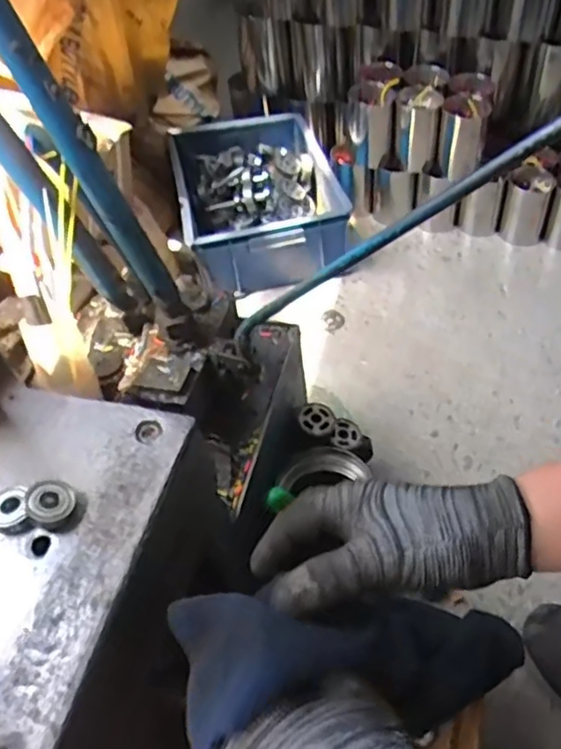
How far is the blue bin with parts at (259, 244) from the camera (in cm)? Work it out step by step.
Edges: (179, 203), (352, 203)
Actual span ~ 34.6 cm
Span in pixels = 352 - 179 = 173 px
Focal length ~ 630 px
Depth = focal length * actual span / span in pixels = 630 * 34.6 / 173 = 126.0 cm
